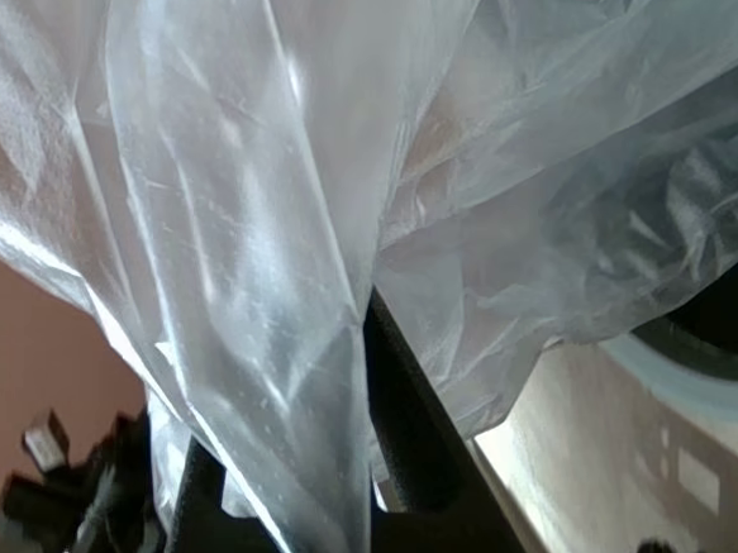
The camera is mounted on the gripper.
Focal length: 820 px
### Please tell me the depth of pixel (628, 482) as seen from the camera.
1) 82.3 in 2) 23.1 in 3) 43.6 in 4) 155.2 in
3

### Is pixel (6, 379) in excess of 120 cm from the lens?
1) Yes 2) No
2

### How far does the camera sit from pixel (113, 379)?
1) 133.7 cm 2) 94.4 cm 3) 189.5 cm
2

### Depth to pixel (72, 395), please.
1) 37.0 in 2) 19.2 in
1

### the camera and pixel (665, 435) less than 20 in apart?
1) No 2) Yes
1

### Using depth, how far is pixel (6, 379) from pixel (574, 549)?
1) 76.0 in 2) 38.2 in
2

